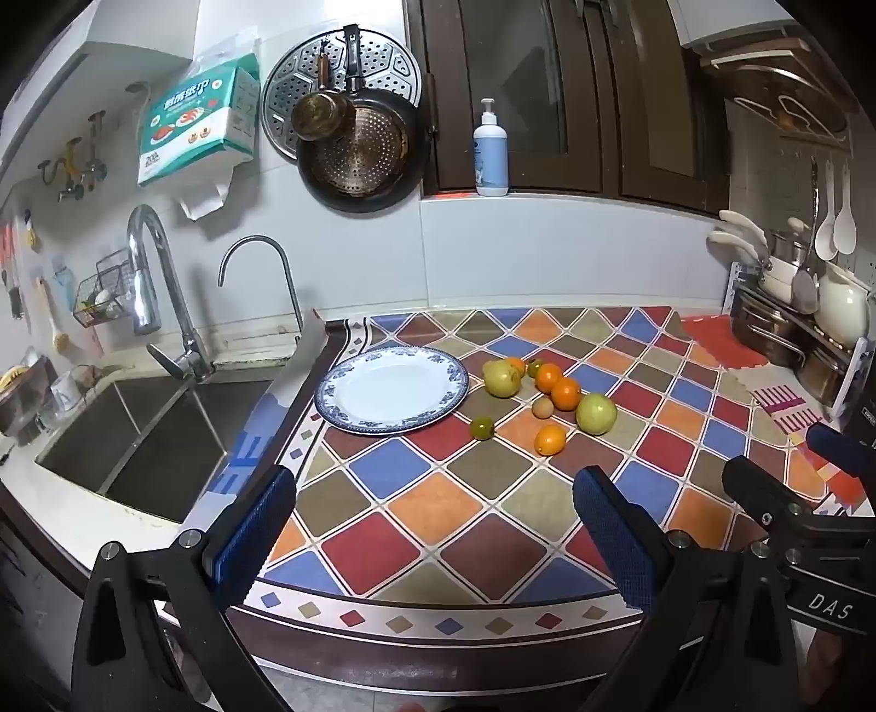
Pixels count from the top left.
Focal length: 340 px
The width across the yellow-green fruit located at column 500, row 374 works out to 5 cm.
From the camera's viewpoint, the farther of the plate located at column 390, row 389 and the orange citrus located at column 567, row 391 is the plate.
